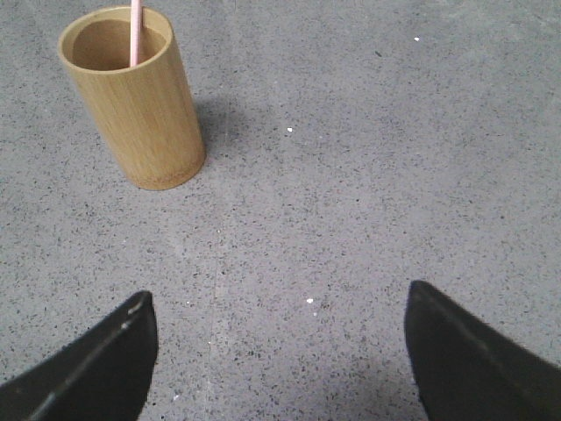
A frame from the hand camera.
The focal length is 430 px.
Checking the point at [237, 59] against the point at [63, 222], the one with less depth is the point at [63, 222].
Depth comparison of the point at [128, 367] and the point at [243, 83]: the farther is the point at [243, 83].
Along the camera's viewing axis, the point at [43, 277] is 34 centimeters out.
